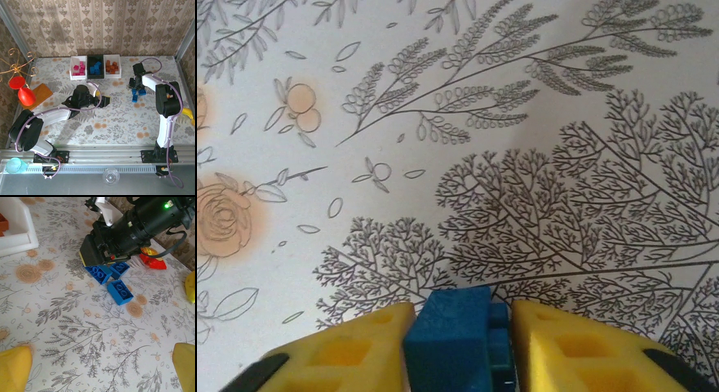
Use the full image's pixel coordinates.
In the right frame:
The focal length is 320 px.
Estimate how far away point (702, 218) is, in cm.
9.1
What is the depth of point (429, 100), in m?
0.10
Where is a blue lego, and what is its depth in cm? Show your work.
Position in the image: (450, 339)
Opposite edges: (404, 346), (509, 337)
Span in the image = √((509 - 404)² + (346 - 337)²) = 105 px
Physical span ≈ 2.5 cm
Depth = focal length · physical span / span in the image = 320 · 2.5 / 105 = 7.6 cm
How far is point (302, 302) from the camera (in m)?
0.11
